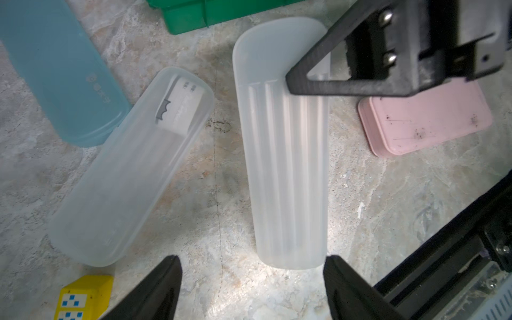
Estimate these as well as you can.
depth from camera, the yellow cube near (84, 297) vs the pink case near (406, 124): closer
In this photo, the way the blue case near (54, 56) must go, left or right, to reach the pink case near (406, 124) is right.
To avoid the yellow cube near (84, 297), the gripper should sidestep right.
